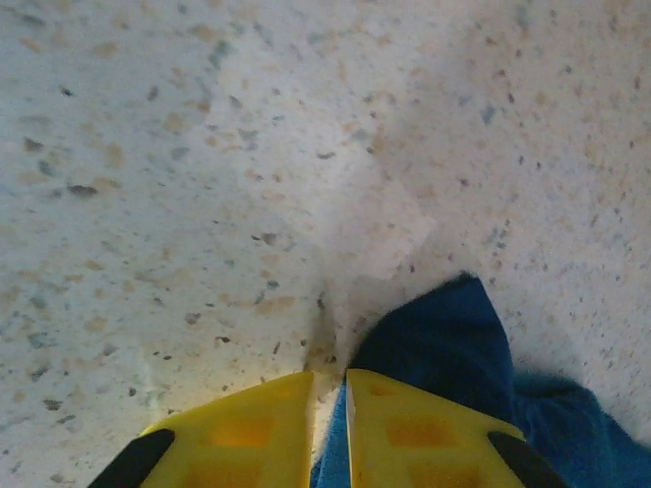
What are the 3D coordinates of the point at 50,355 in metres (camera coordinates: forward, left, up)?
(0.064, 0.045, -0.018)

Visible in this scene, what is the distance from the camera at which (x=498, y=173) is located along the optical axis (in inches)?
3.65

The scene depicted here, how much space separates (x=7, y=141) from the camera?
0.169ft

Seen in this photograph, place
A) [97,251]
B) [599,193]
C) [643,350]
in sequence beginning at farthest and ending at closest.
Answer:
[643,350] > [599,193] > [97,251]

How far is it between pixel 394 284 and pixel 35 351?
0.069 metres

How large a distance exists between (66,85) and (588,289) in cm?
15.1

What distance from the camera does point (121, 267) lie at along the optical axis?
64mm

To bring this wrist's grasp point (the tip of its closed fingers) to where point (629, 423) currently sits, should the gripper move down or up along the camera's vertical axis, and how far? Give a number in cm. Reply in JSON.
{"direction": "down", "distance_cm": 5.8}

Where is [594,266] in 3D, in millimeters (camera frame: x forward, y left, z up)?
(128, -88, -8)

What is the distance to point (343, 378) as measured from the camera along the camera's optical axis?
0.096m

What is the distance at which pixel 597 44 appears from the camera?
9.1cm

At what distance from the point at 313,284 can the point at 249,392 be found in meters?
0.024

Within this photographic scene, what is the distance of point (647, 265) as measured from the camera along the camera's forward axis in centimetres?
14.4

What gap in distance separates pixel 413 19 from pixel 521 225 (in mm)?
61

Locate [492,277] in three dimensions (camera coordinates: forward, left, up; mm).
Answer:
(106, -45, -9)

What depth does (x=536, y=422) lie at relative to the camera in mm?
128

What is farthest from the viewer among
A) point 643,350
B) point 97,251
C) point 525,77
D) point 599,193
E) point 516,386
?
point 643,350

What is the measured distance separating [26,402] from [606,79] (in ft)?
0.460

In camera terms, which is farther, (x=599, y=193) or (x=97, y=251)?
(x=599, y=193)

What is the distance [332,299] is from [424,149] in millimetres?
37

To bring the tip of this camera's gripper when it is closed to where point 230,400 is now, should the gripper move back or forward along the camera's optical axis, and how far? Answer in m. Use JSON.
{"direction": "back", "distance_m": 0.020}

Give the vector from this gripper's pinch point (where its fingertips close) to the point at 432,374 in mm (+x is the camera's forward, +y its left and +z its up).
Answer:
(3, -25, 2)

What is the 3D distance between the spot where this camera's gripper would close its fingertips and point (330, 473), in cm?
2.3

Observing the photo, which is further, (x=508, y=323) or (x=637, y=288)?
(x=637, y=288)

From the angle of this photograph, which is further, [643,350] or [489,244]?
[643,350]

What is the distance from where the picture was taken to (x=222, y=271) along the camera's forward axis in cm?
7.2

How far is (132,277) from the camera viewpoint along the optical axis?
6.5 cm
